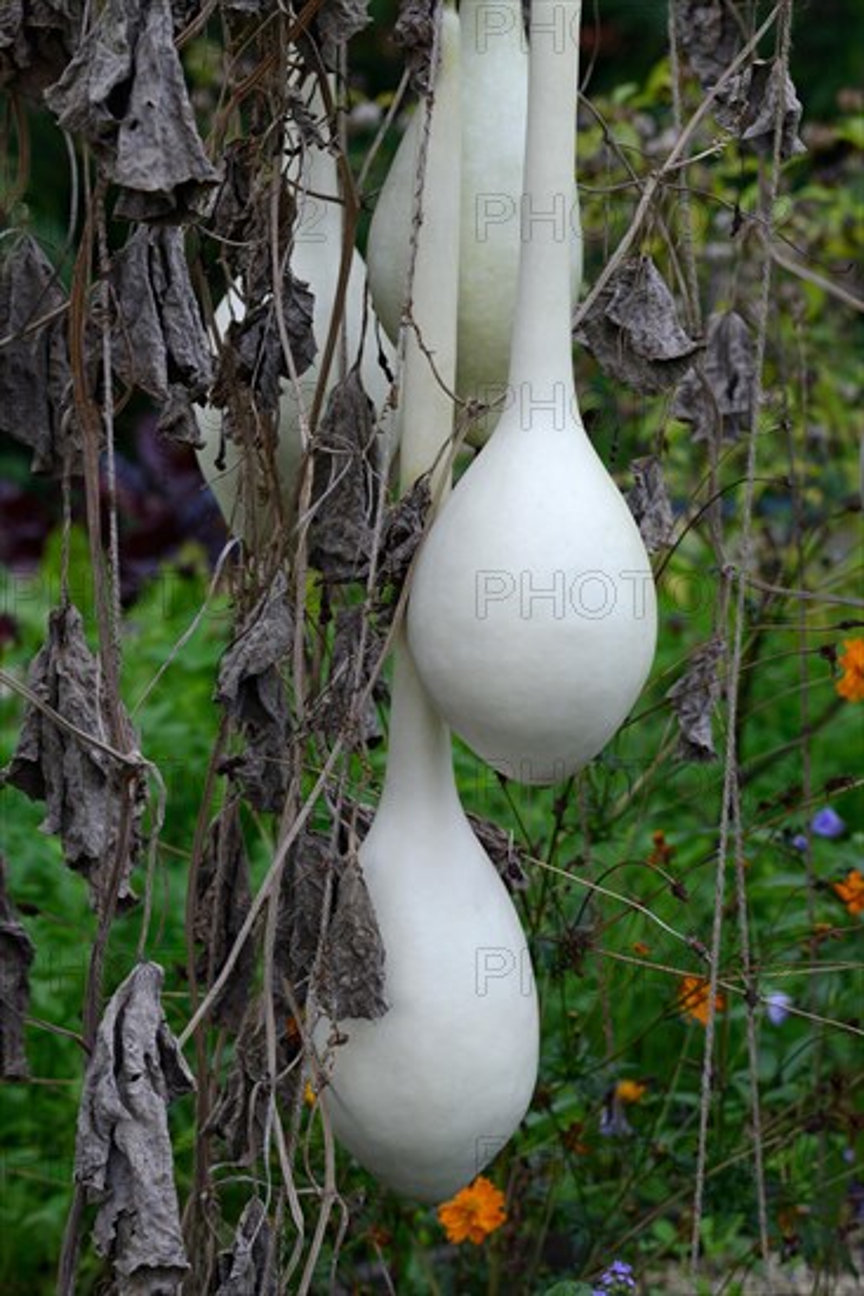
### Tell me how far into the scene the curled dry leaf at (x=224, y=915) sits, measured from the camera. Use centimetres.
It's 188.9 cm away.

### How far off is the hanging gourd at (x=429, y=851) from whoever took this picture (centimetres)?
176.2 cm from the camera.

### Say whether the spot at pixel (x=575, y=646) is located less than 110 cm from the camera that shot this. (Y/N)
N

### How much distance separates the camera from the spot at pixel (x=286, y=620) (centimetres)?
About 172.2 cm.

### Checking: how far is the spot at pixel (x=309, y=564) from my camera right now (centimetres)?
180.3 cm.

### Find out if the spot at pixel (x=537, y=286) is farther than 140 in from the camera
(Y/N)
N

